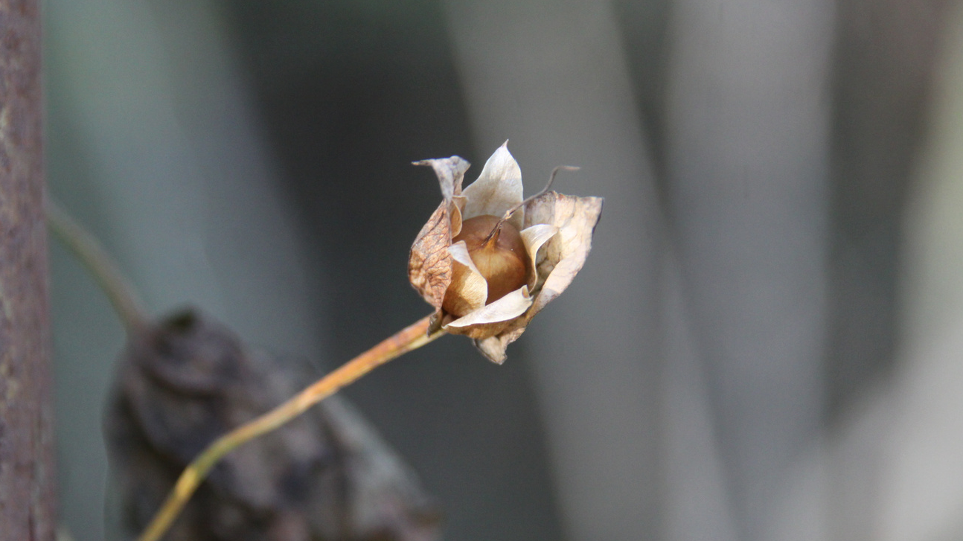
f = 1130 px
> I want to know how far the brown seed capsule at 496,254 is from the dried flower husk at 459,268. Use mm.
Approximately 4mm
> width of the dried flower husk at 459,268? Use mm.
Approximately 16mm
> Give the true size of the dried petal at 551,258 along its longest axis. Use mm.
Approximately 15mm
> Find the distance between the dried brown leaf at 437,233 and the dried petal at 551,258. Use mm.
Approximately 10mm
